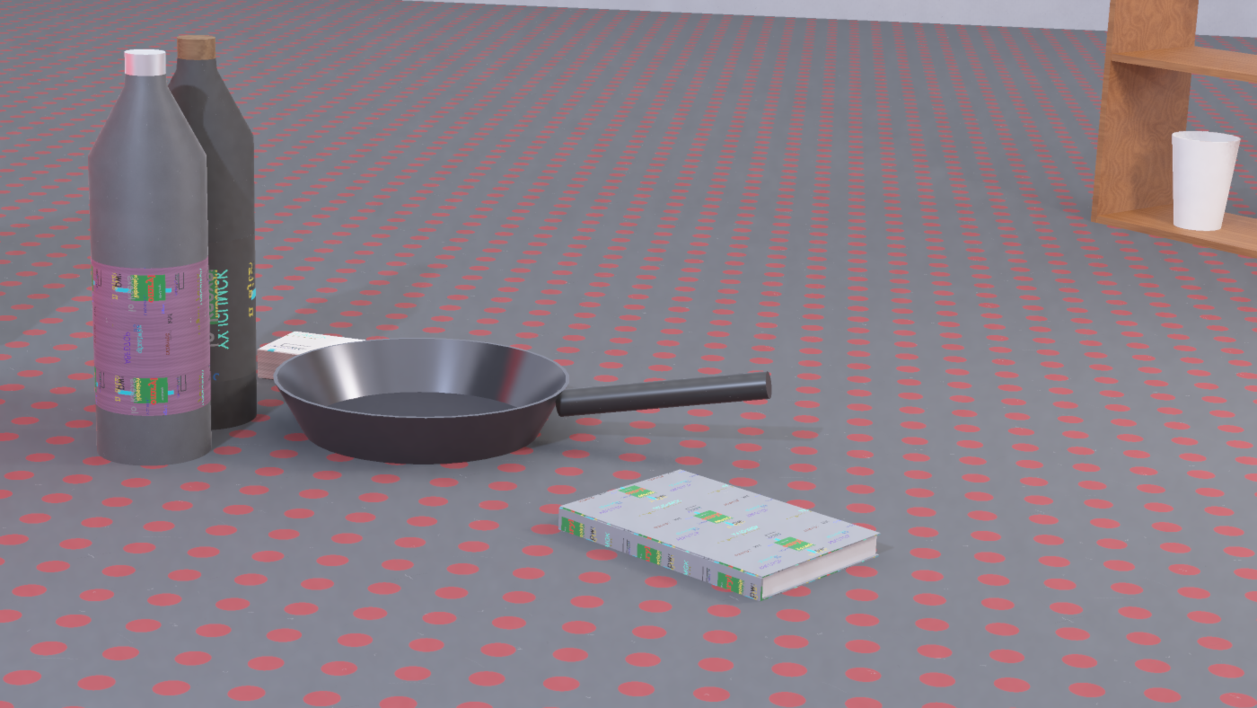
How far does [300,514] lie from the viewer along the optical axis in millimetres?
1609

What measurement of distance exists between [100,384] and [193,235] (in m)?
0.14

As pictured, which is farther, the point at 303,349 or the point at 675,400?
the point at 303,349

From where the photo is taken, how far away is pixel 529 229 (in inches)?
102.06

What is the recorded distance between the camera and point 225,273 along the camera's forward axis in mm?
1771

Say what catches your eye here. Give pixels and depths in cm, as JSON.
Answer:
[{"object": "book", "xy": [719, 534], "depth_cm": 154.6}, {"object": "bottle", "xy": [150, 275], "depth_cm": 166.7}]

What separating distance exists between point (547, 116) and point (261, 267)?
1106 millimetres

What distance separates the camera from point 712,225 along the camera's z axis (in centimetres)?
264.6

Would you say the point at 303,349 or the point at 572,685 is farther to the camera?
the point at 303,349

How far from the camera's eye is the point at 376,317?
2.17m

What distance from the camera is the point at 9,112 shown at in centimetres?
327.0

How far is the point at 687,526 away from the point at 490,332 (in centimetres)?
61.1

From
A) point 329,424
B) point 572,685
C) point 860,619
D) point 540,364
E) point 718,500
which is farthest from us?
point 540,364

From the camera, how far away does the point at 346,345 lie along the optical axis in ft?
6.22

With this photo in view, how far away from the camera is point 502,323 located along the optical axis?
2.16 metres

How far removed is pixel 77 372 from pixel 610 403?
0.50m

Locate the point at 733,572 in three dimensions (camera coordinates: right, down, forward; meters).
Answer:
(0.070, 0.146, 1.484)

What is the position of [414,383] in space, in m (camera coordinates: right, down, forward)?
(-0.184, 0.025, 1.911)
